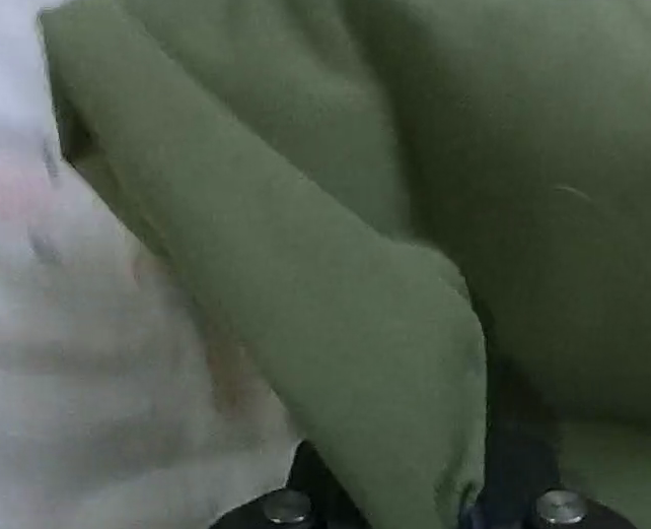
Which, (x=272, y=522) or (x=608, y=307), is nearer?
(x=272, y=522)

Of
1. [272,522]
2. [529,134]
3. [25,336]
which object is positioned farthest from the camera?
[25,336]

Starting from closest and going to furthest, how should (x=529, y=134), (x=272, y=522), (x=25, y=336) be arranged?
1. (x=272, y=522)
2. (x=529, y=134)
3. (x=25, y=336)

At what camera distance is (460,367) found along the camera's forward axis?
0.096 meters

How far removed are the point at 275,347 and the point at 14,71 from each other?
136 millimetres

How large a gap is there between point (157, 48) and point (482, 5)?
0.199ft

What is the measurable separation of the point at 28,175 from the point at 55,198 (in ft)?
0.035

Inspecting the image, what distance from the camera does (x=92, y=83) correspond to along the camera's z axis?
9.5 centimetres

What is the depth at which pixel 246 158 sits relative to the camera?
0.094m

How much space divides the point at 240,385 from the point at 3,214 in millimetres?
80

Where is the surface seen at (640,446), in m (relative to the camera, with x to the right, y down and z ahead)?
(0.067, 0.041, 0.120)

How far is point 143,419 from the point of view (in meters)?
0.153

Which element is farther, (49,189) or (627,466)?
(49,189)

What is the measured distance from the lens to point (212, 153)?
0.093 meters

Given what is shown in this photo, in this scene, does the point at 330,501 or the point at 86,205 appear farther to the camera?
the point at 86,205

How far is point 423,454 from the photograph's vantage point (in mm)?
85

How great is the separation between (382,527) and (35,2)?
0.587 feet

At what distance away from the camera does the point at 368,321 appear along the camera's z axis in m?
0.091

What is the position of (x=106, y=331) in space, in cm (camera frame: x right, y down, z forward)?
(-5.8, 1.8, 15.6)

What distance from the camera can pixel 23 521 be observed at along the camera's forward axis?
0.453ft

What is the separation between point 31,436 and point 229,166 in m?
0.099

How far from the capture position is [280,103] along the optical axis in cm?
10.6

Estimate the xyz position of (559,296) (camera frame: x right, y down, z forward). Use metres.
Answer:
(0.045, 0.007, 0.114)
